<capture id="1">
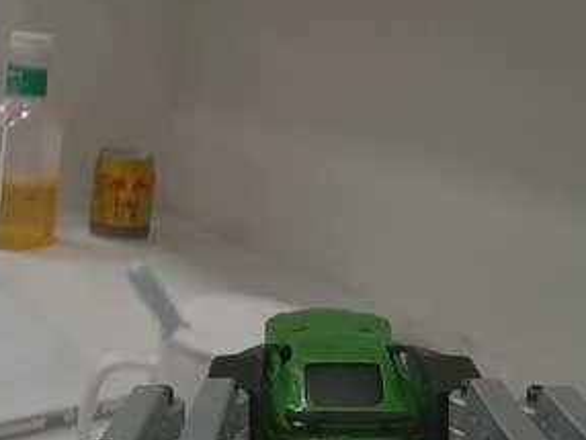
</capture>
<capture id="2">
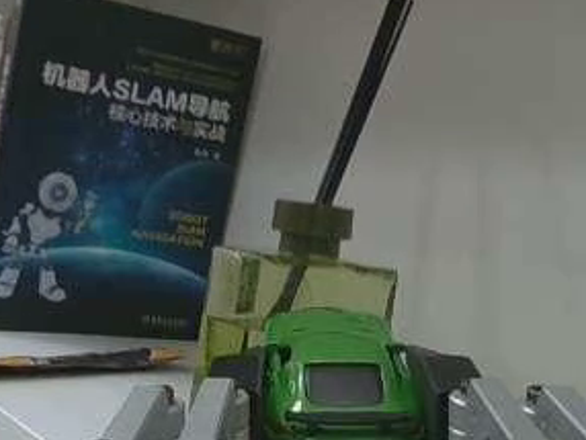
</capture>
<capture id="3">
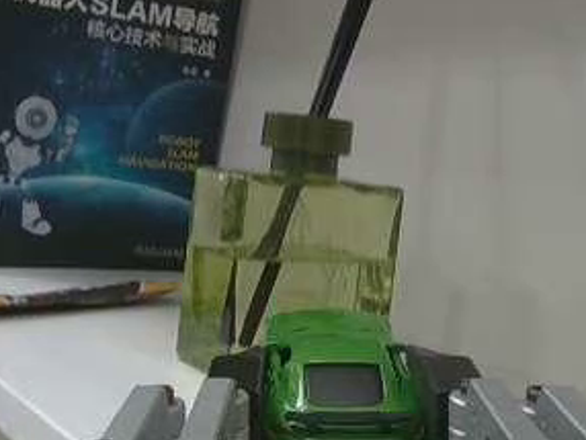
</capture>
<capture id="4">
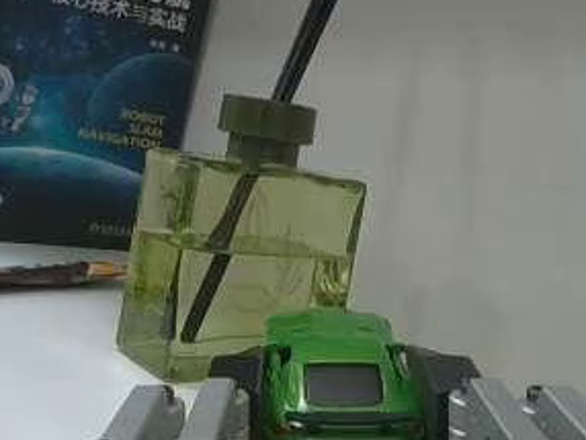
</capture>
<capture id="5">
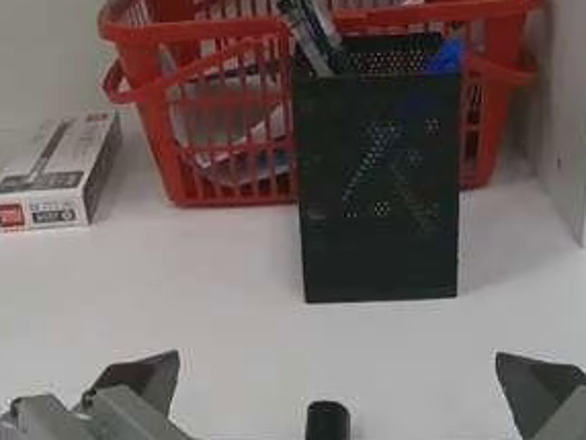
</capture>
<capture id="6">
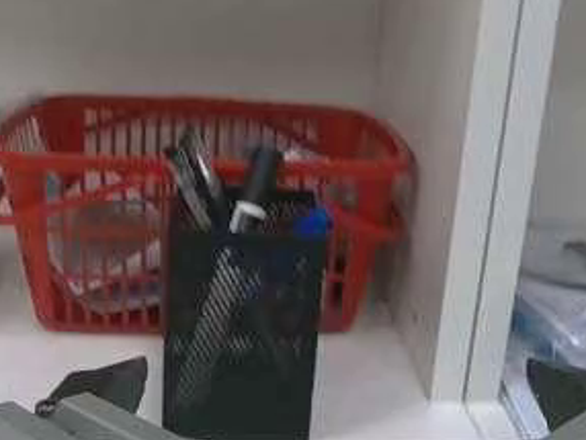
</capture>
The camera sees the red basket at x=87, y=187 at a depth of 44 cm.
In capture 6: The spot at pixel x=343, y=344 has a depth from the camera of 50 cm.
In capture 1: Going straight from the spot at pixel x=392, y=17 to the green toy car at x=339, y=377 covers 60 cm.
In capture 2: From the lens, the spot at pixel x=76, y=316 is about 63 cm away.
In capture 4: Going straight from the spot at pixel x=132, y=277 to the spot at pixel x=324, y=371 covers 16 cm.
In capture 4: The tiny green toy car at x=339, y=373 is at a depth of 19 cm.
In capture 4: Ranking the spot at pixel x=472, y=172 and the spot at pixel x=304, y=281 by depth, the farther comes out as the spot at pixel x=472, y=172.
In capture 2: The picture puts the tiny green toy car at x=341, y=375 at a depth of 19 cm.
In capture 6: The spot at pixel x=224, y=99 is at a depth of 61 cm.
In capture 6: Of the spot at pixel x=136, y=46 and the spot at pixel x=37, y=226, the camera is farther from the spot at pixel x=136, y=46.
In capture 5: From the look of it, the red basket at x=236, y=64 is 42 cm from the camera.
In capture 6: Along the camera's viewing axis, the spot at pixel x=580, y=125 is 65 cm out.
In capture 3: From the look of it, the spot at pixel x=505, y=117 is 42 cm from the camera.
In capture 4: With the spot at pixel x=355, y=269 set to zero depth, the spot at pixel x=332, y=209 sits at -11 cm.
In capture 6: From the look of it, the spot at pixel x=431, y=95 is 46 cm from the camera.
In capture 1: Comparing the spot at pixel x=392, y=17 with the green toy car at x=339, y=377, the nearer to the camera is the green toy car at x=339, y=377.
